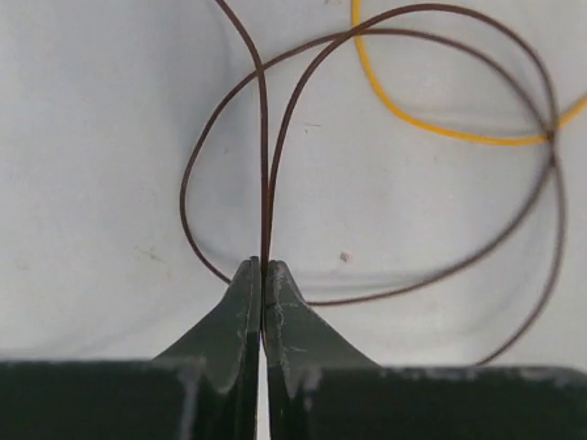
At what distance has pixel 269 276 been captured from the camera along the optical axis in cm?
13.0

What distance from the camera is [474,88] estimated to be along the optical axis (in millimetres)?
169

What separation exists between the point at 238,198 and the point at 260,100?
35mm

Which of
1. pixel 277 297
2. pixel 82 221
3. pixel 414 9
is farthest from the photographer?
pixel 82 221

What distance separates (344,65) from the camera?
167 mm

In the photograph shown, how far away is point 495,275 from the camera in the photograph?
0.189 metres

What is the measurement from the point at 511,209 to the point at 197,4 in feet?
0.414

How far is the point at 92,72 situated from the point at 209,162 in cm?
4.9

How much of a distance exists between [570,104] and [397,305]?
90 mm

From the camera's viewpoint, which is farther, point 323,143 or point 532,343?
point 532,343

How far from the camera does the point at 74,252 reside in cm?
18.7

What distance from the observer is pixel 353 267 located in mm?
188

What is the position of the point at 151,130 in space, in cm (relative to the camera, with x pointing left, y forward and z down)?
(4.9, 17.3, -3.1)

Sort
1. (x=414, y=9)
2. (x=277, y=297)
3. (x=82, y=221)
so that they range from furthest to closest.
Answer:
(x=82, y=221) → (x=414, y=9) → (x=277, y=297)

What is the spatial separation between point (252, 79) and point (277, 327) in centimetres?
9.9

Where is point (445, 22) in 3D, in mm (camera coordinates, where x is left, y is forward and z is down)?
(-48, 163, -62)

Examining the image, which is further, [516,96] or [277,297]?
[516,96]

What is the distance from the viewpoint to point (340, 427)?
1.27 inches

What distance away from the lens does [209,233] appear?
184 millimetres

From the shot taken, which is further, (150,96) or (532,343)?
(532,343)

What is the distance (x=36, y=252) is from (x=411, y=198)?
13.9 cm

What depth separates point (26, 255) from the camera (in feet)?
0.614

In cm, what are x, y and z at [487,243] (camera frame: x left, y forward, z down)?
(-6.9, 18.5, 0.8)
